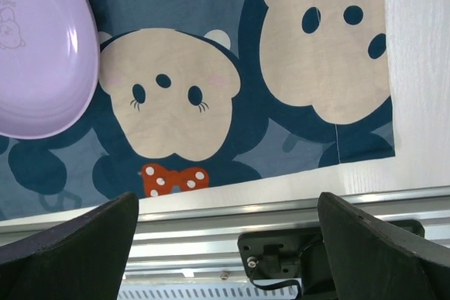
How far to the side of the end effector does the plate at (42, 42) lie? In cm, please. Leave out the unit. Use signs: + is right.
-16.9
What's the approach distance from the fingertips to the plate at (42, 42)? In cm, please. Leave out the unit.
17.3
